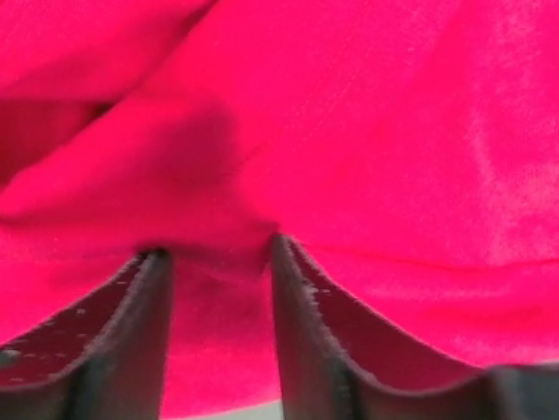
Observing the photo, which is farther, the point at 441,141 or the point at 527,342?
the point at 527,342

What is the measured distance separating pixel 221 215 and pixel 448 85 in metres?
0.066

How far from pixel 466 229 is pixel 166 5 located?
3.73 inches

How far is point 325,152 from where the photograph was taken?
0.468 ft

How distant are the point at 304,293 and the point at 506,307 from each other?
3.57 inches

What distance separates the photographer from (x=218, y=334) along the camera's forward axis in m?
0.151

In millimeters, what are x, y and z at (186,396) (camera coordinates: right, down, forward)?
(-25, 49, 156)

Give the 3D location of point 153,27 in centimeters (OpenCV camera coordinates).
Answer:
(-2.8, -4.1, 12.7)

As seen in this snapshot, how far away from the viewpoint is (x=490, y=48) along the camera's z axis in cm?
14.7

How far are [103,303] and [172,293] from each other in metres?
0.042

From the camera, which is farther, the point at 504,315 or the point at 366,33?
the point at 504,315

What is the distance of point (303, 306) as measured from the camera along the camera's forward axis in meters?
0.099

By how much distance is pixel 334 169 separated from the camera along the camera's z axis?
0.146m

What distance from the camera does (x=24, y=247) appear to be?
0.427 feet

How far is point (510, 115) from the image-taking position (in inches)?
6.02

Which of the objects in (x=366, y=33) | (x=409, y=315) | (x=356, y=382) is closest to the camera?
(x=356, y=382)

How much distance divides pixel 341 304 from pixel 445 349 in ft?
0.254

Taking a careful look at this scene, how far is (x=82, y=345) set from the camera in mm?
80

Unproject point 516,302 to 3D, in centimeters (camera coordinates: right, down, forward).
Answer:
(6.7, 2.6, 17.2)

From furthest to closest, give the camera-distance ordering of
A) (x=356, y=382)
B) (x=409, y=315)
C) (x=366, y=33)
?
(x=409, y=315), (x=366, y=33), (x=356, y=382)

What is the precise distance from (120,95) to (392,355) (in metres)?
0.088

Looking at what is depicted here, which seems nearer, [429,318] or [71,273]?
[71,273]

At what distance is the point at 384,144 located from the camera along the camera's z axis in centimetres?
14.9
